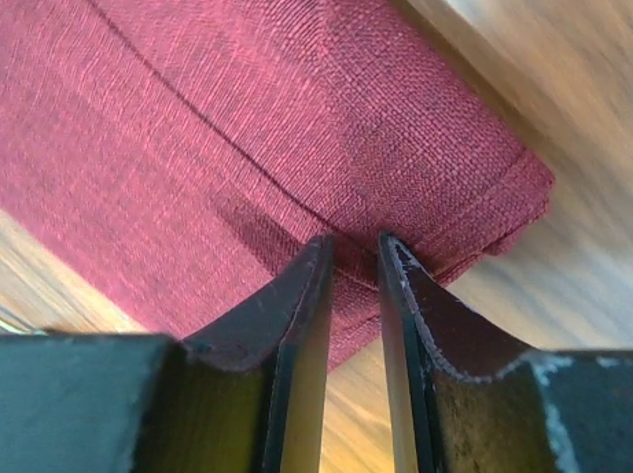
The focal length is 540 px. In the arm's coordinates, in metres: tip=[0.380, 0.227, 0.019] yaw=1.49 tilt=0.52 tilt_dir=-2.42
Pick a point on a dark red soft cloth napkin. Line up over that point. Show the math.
Dark red soft cloth napkin: at (166, 73)
Spot straight below the gripper: (354, 246)
Gap right in the picture ≈ -0.058 m
Gap up in the picture ≈ 0.041 m
Picture right, in the arm's axes = (cos(yaw), sin(yaw)) = (cos(1.49), sin(1.49)) = (0.081, 0.997)
Picture up, in the arm's axes = (-sin(yaw), cos(yaw)) = (-0.997, 0.081)
Move = gap right * picture right + gap up * picture up = -0.058 * (0.081, 0.997) + 0.041 * (-0.997, 0.081) = (-0.046, -0.055) m
New position = tip + move = (0.380, 0.227) + (-0.046, -0.055) = (0.334, 0.172) m
Distance to move = sqrt((-0.046)^2 + (-0.055)^2) = 0.072 m
Already lined up (within 0.02 m)? 0.072 >= 0.02, so no
